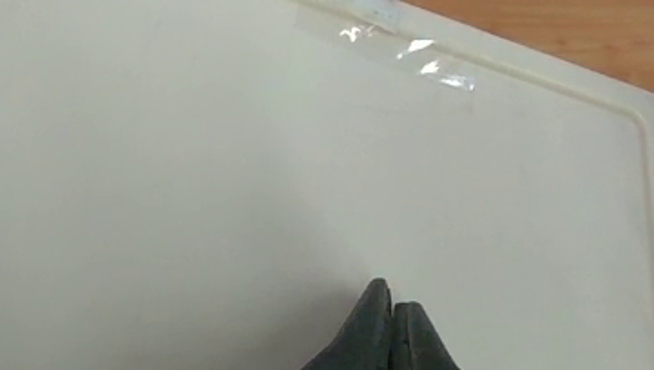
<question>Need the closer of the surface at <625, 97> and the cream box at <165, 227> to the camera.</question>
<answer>The cream box at <165, 227>.</answer>
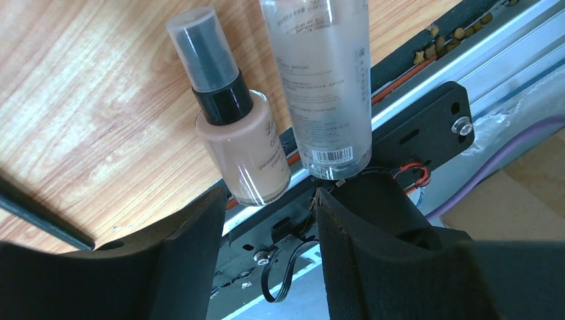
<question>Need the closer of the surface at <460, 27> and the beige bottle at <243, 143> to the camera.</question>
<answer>The beige bottle at <243, 143>.</answer>
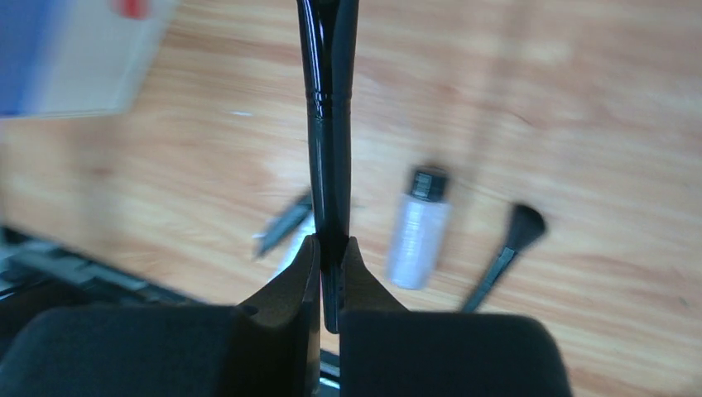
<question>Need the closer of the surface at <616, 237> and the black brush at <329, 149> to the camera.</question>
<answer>The black brush at <329, 149>.</answer>
